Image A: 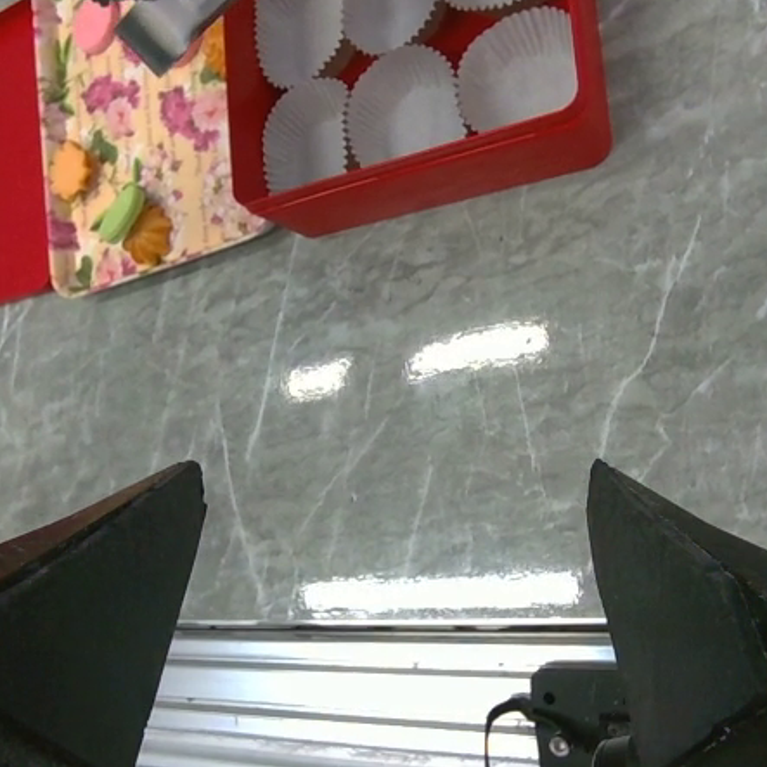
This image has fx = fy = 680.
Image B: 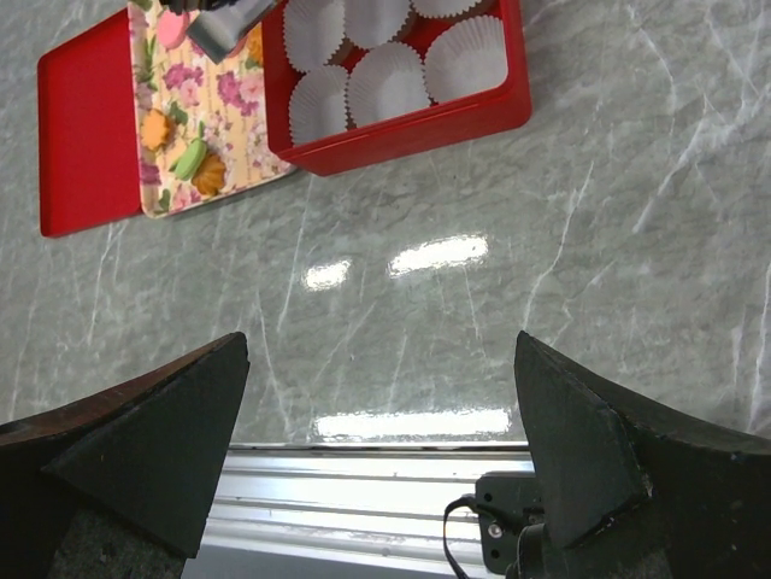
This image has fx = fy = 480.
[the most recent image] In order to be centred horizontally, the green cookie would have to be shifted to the right.
